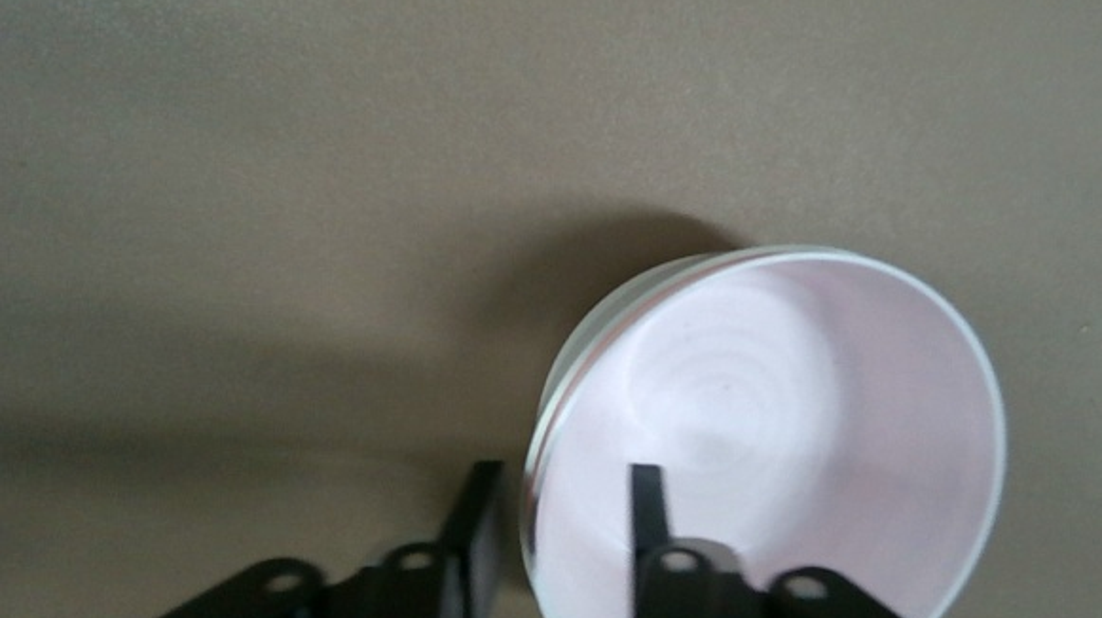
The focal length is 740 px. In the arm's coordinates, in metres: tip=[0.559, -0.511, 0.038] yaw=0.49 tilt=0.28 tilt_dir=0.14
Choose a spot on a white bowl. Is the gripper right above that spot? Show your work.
White bowl: at (810, 397)
Going straight down, the gripper lands at: (555, 507)
Offset right in the picture ~ 0.075 m
Offset up in the picture ~ 0.015 m
Picture right, in the arm's axes = (cos(yaw), sin(yaw)) = (cos(0.49), sin(0.49)) = (0.882, 0.471)
Picture up, in the arm's axes = (-sin(yaw), cos(yaw)) = (-0.471, 0.882)
Move = offset right * picture right + offset up * picture up = 0.075 * (0.882, 0.471) + 0.015 * (-0.471, 0.882) = (0.059, 0.049) m
Target = tip + move = (0.559, -0.511) + (0.059, 0.049) = (0.618, -0.462) m
Distance to move = sqrt(0.059**2 + 0.049**2) = 0.077 m
Lined up (within 0.02 m)? 0.077 >= 0.02, so no
